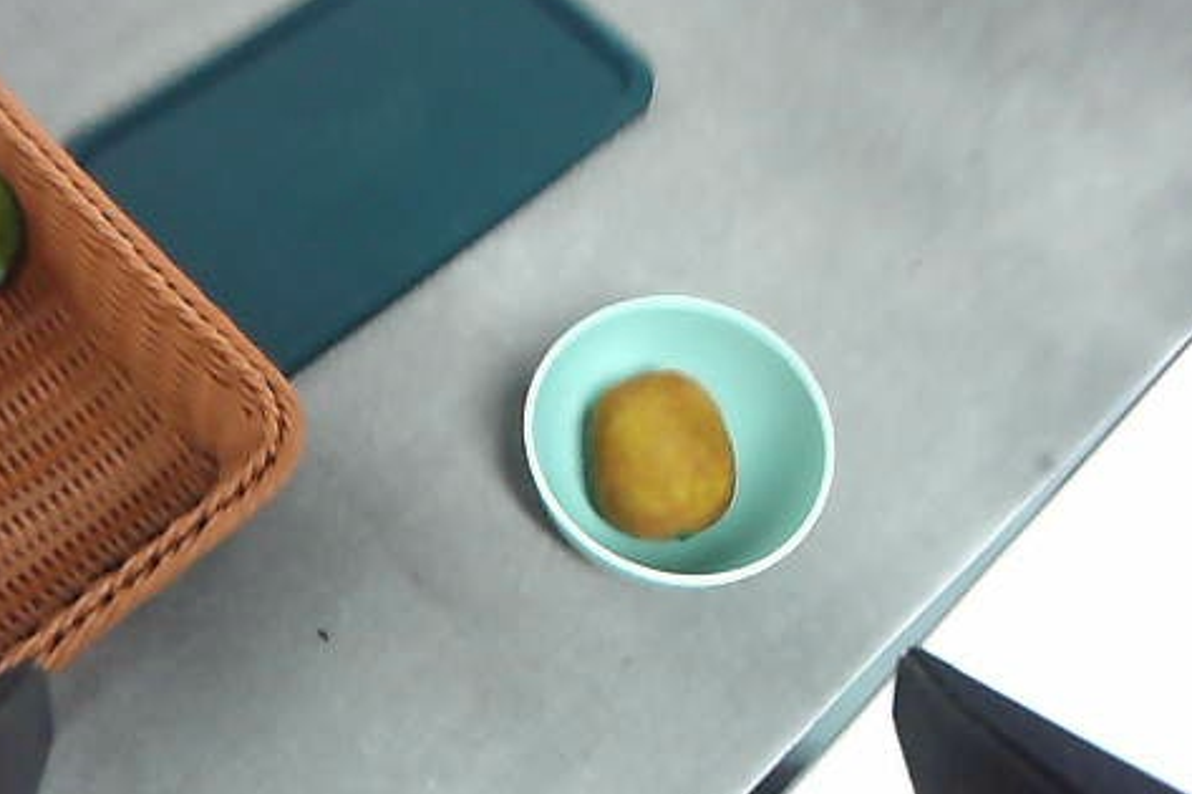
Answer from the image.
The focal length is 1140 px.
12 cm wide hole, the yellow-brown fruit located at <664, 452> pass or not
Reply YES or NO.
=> YES
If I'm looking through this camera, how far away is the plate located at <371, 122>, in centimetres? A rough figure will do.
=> That's 56 cm.
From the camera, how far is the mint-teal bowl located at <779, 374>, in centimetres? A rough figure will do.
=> 46 cm, roughly.
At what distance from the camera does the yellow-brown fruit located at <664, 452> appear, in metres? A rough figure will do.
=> The yellow-brown fruit located at <664, 452> sits about 0.44 m away.
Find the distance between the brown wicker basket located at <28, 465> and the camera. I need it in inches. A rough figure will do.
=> It's about 18 in away.
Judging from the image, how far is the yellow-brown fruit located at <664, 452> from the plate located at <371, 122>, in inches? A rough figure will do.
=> The distance is about 9 in.
